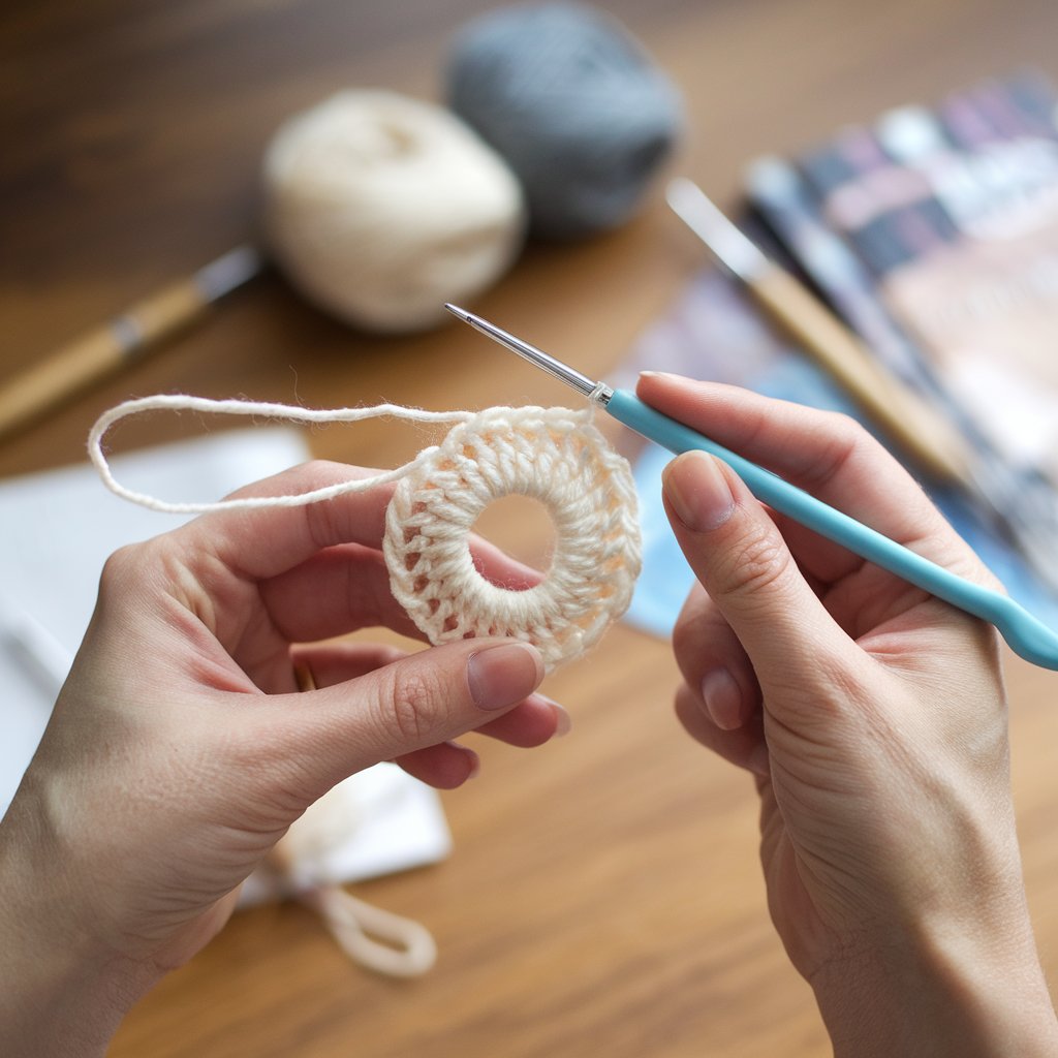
is the yarn ball at (389, 209) over 11 cm wide
=> no
How far does the yarn ball at (389, 209) lie from the point of view of this shot?
=> 51.2 cm
